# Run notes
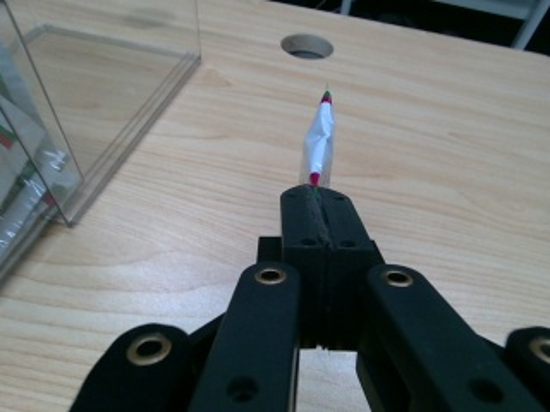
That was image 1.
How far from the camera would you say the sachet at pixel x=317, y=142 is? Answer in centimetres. Maybe 15.7 centimeters.
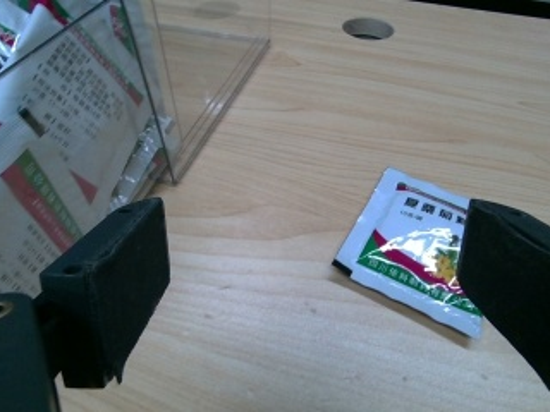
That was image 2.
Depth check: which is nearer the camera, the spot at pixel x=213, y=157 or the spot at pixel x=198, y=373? the spot at pixel x=198, y=373
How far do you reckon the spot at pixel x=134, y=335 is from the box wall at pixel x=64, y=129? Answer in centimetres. Close to 9.8 centimeters.
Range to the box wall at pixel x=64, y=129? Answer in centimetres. Estimated at 13.9 centimeters.
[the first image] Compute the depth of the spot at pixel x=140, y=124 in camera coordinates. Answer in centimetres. Roughly 24.2 centimeters from the viewpoint.
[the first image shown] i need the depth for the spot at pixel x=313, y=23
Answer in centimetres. Somewhere near 38.1 centimeters.
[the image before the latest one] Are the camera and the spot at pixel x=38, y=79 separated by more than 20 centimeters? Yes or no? no
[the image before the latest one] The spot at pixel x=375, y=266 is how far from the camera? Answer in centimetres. Maybe 7.8 centimeters.
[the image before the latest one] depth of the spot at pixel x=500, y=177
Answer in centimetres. It's roughly 25.1 centimeters from the lens.
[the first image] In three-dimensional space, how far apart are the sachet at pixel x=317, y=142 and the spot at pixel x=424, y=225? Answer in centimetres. The distance is about 10.1 centimeters.
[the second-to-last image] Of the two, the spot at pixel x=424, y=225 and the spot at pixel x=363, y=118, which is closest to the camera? The spot at pixel x=424, y=225.
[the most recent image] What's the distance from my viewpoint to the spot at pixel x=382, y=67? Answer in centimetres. The camera is 31.0 centimeters from the spot at pixel x=382, y=67.
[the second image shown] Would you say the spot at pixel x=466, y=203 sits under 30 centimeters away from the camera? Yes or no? yes
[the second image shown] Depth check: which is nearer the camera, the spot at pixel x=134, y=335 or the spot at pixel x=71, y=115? The spot at pixel x=134, y=335 is the nearer one.
